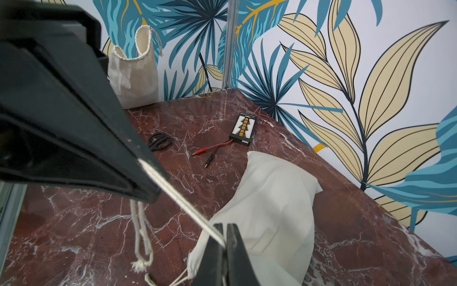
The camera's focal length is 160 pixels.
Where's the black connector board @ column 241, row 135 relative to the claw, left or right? right
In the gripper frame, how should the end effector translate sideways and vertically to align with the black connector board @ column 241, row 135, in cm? 5.1 centimeters to the right, then 12.6 centimeters down
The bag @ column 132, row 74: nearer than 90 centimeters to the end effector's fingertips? yes
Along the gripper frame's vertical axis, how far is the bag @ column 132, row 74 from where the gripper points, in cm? 4.8 centimeters up
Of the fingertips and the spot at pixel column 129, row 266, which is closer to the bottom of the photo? the spot at pixel column 129, row 266
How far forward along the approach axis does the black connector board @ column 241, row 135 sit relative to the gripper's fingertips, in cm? about 40.3 centimeters
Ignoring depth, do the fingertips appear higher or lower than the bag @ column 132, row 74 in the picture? lower
